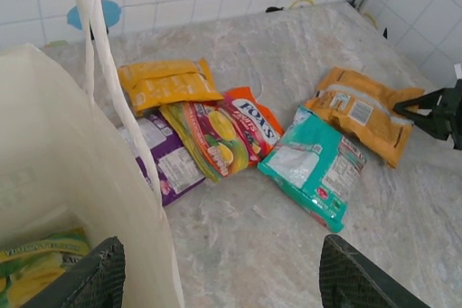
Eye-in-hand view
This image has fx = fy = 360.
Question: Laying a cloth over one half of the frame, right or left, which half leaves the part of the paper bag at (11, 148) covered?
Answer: Left

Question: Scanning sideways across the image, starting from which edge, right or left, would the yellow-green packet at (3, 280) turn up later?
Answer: Right

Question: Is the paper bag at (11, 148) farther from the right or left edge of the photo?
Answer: Right

